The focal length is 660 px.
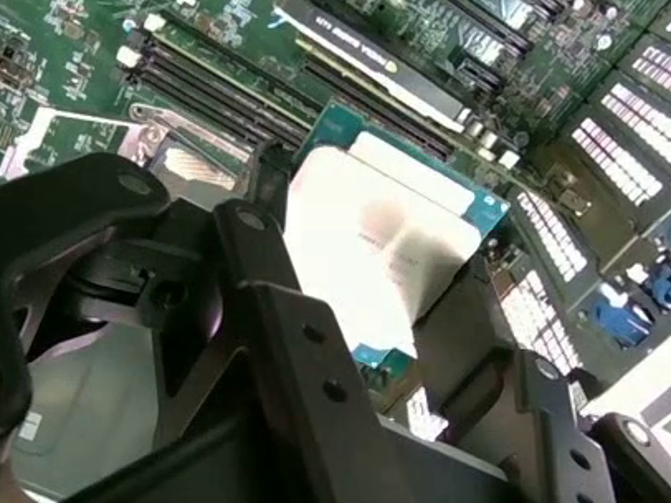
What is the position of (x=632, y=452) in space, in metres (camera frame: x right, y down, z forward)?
(0.049, 0.033, 0.109)

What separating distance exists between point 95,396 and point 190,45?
0.597 feet

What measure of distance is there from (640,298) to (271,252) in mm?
199

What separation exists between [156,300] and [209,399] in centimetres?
2.3

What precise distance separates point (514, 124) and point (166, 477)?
1.017 feet

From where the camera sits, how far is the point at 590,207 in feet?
0.94

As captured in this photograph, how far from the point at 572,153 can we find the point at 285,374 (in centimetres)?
27.7

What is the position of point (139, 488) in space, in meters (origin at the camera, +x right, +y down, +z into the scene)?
(-0.019, 0.024, 0.063)

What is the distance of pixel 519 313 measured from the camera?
332mm

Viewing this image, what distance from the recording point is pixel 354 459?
71 mm

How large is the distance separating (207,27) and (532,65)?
158mm

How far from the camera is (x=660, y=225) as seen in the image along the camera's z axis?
9.84 inches

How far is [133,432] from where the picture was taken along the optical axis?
12.75 inches

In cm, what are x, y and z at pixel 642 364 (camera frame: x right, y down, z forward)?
(10.7, 4.0, 23.2)

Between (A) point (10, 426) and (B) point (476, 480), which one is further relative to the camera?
(B) point (476, 480)

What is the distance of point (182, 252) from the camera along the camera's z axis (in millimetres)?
107

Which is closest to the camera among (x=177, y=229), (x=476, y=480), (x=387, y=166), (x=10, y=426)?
(x=10, y=426)

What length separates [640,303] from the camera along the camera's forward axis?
25.8 centimetres

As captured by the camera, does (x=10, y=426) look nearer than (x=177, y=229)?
Yes

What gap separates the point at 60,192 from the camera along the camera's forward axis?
0.10 meters

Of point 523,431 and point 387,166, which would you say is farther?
point 387,166

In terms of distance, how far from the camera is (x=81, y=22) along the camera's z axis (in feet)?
1.01

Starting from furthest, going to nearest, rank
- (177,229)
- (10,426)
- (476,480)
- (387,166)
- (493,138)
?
(493,138) > (387,166) > (177,229) > (476,480) > (10,426)
